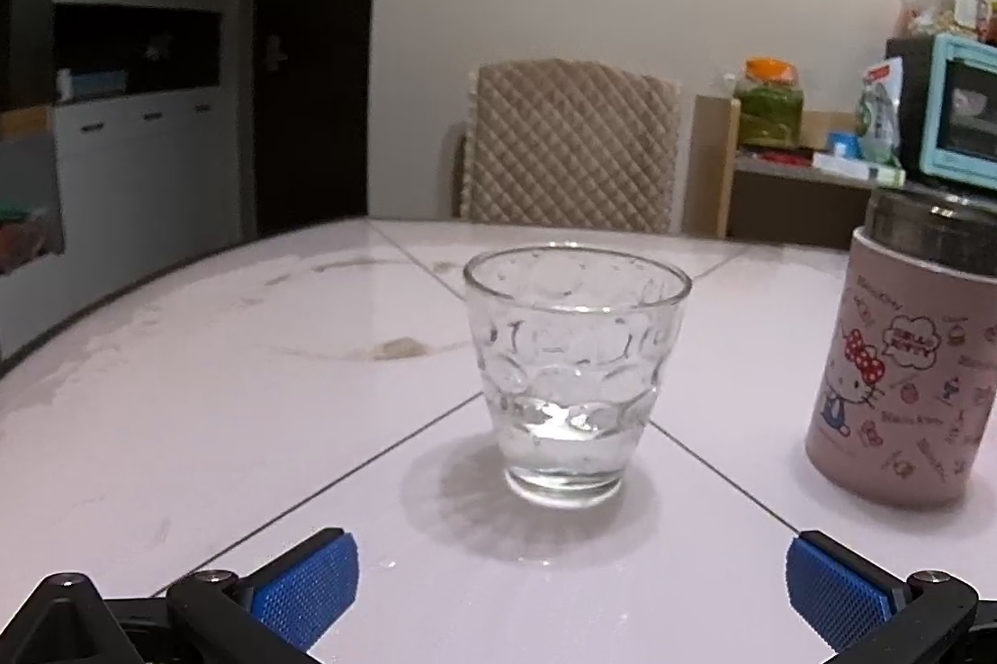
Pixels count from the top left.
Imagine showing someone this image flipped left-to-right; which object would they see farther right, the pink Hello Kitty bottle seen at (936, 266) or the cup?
the cup
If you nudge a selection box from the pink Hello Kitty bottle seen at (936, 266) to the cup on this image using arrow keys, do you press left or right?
left
